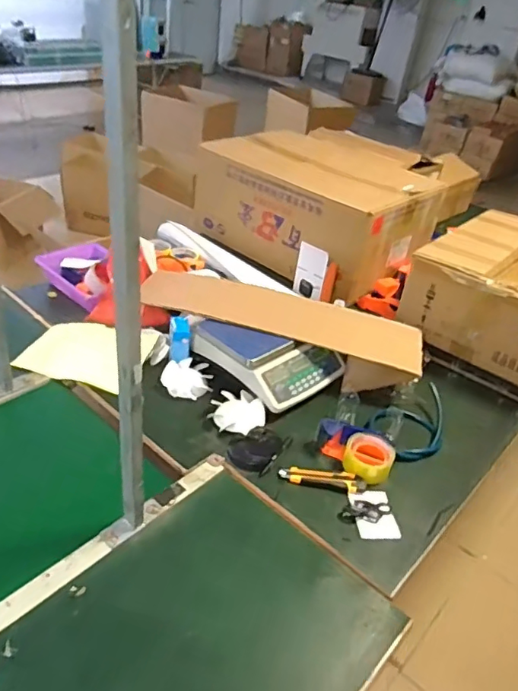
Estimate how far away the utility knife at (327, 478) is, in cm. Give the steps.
Opposite edges: (277, 471), (366, 486)
Real span across the view ≈ 16.6 cm
Apparent span = √((366 - 277)² + (486 - 471)²) = 90 px
Focal length ≈ 530 px
Distance = focal length · real span / apparent span = 530 · 16.6 / 90 = 97.8 cm
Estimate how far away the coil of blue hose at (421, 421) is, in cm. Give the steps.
Opposite edges: (364, 428), (436, 387)
Real span across the view ≈ 17.7 cm
Apparent span = √((436 - 364)² + (428 - 387)²) = 83 px
Distance = focal length · real span / apparent span = 530 · 17.7 / 83 = 113.0 cm
